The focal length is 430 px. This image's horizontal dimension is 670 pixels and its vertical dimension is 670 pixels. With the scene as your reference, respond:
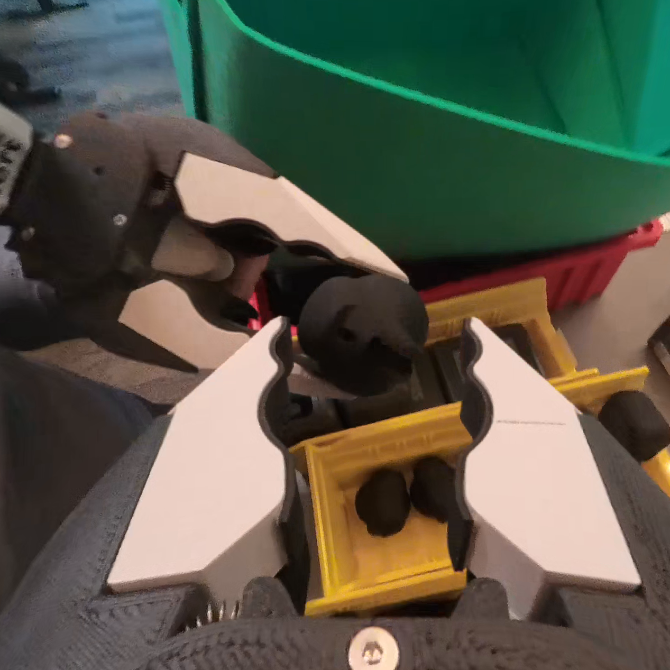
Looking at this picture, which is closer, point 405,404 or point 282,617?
point 282,617

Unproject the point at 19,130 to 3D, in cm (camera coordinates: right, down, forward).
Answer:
(-11.8, -7.6, 18.2)

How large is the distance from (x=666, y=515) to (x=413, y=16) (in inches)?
21.79

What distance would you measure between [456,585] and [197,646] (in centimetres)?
27.3

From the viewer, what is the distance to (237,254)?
0.227 meters

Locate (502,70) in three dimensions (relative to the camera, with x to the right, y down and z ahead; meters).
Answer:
(0.203, -0.310, 0.505)

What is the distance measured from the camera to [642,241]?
385 mm

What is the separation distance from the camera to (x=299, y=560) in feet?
1.227

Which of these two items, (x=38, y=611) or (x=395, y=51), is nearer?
(x=38, y=611)

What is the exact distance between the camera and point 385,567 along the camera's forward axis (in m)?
0.357

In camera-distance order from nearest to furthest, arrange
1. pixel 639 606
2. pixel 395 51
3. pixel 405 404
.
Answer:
pixel 639 606 → pixel 405 404 → pixel 395 51

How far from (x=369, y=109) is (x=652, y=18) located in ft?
0.995

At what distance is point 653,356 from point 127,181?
0.493 metres

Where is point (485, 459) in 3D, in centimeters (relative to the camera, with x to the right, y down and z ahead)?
(2.9, 2.4, 7.7)

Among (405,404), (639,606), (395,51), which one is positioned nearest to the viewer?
(639,606)

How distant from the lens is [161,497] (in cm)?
7.6

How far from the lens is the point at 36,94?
106.65 inches

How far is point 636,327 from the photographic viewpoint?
0.442 meters

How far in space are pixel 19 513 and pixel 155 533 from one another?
0.700 feet

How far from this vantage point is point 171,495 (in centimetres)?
7.6

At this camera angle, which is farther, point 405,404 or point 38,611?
point 405,404

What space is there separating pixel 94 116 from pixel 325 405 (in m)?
0.224

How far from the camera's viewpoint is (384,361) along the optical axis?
14.9 cm
